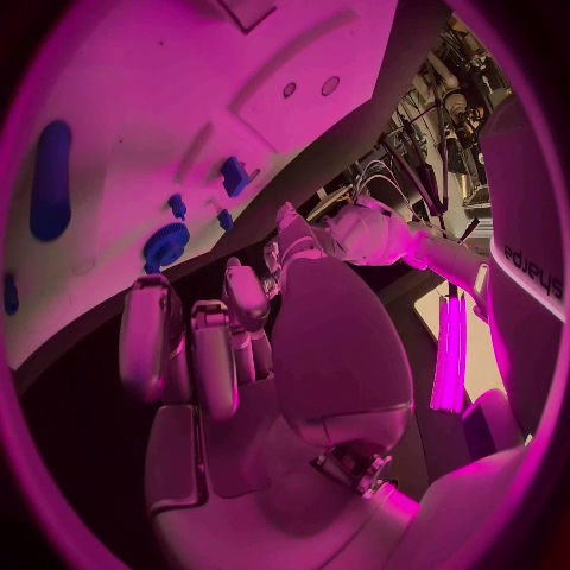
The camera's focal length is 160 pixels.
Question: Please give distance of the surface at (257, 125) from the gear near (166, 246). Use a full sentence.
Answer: The Euclidean distance from the surface at (257, 125) to the gear near (166, 246) measures 14.4 centimetres.

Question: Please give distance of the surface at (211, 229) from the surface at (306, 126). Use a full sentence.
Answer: The Euclidean distance from the surface at (211, 229) to the surface at (306, 126) measures 20.3 centimetres.

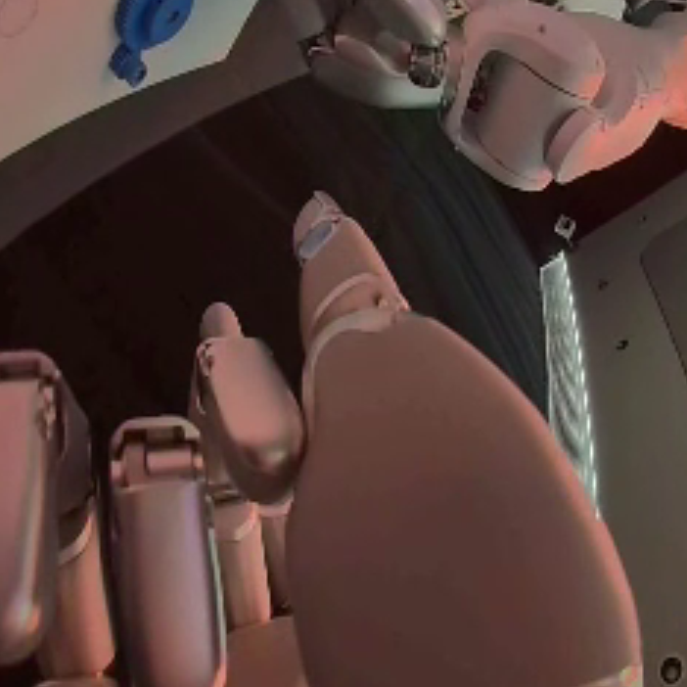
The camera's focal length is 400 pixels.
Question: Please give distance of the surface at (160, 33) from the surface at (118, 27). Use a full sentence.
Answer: The Euclidean distance from the surface at (160, 33) to the surface at (118, 27) measures 2.8 centimetres.

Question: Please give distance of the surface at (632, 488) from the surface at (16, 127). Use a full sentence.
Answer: The Euclidean distance from the surface at (632, 488) to the surface at (16, 127) measures 193.6 centimetres.

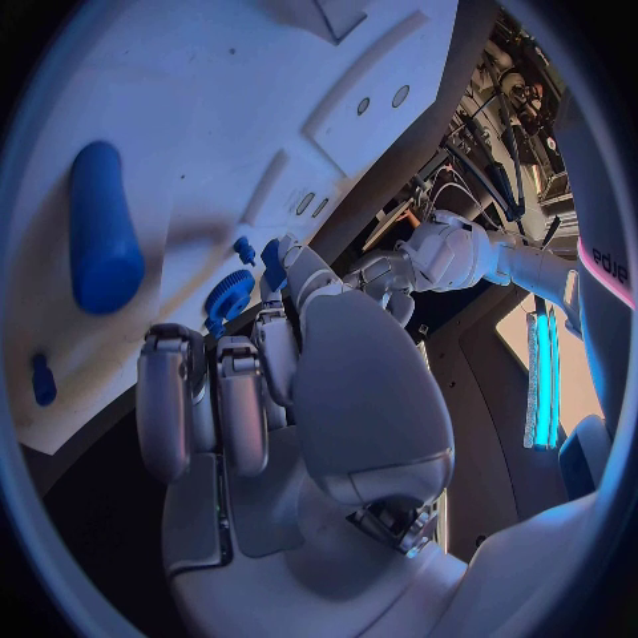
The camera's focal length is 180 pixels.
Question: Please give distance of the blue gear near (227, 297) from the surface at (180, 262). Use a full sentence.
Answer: The Euclidean distance from the blue gear near (227, 297) to the surface at (180, 262) measures 7.6 centimetres.

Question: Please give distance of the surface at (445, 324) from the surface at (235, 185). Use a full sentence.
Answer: The Euclidean distance from the surface at (445, 324) to the surface at (235, 185) measures 326.0 centimetres.

